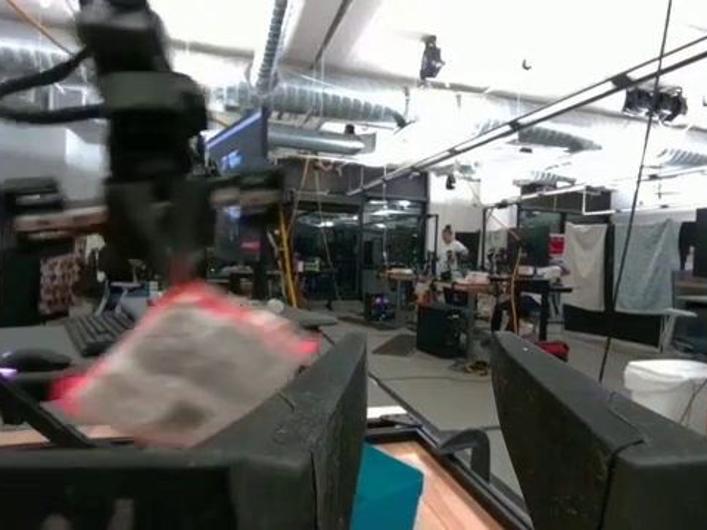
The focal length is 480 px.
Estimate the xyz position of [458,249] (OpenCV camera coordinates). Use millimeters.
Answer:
(1232, -178, 5467)

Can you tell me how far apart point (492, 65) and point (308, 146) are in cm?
218.5

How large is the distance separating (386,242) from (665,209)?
3217 millimetres

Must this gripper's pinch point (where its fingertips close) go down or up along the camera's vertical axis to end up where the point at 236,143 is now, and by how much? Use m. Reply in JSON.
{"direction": "up", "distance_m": 0.352}

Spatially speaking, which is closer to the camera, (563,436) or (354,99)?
(563,436)

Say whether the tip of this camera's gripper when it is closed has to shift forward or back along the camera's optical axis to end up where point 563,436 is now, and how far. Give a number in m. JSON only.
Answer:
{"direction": "back", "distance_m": 0.038}

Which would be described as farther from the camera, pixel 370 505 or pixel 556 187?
pixel 556 187

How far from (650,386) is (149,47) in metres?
2.499

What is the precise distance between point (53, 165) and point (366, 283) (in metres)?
3.469

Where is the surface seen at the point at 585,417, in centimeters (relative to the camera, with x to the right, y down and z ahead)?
(3.3, 2.1, 6.4)

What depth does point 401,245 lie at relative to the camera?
5.766m

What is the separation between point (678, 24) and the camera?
351.6cm

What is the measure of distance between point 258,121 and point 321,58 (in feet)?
11.721

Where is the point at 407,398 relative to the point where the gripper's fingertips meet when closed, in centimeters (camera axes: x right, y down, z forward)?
(39.4, 98.8, 346.3)

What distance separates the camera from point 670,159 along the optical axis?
5080mm

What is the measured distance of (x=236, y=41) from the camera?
4295 mm

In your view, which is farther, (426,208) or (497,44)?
(426,208)

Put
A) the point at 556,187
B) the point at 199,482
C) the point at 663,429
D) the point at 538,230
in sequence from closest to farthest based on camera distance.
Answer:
the point at 199,482 → the point at 663,429 → the point at 538,230 → the point at 556,187

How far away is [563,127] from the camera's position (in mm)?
5253

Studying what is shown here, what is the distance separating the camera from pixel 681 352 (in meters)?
3.327

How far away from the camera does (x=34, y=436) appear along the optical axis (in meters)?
0.792

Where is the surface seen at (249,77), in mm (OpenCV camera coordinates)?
(-942, -1724, 4457)

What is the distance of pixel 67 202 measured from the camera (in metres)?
0.324

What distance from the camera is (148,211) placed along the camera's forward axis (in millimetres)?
326

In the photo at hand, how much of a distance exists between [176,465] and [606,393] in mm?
64

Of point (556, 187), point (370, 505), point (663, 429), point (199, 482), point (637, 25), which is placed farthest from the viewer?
point (556, 187)

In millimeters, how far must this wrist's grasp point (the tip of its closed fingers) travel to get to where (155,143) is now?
299
